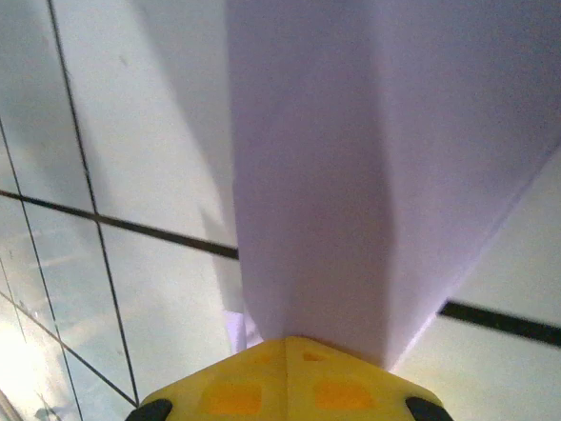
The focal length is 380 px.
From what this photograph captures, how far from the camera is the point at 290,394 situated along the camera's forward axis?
0.06 m

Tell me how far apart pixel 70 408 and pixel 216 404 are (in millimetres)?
286

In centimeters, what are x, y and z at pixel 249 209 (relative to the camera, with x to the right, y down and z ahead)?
(-0.8, 0.0, 9.8)

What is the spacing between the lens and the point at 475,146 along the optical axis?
6.1cm

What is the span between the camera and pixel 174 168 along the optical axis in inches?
4.50

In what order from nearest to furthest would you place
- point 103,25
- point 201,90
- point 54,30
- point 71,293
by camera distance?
point 201,90
point 103,25
point 54,30
point 71,293

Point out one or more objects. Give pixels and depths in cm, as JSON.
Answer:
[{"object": "paper plane", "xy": [334, 159], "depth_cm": 7.8}]

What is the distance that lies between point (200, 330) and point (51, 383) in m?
0.25

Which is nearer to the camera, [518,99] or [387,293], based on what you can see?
[518,99]

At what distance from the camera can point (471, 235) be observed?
2.53 inches

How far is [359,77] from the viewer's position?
0.07 m

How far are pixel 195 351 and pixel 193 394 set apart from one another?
74mm

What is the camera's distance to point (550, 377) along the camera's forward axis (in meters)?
0.06

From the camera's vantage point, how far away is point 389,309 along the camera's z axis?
78 mm

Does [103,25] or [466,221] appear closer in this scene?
[466,221]

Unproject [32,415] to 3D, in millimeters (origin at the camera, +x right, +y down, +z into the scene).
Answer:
(-272, 225, 401)

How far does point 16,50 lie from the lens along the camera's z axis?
170mm

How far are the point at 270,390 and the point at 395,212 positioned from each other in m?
0.04
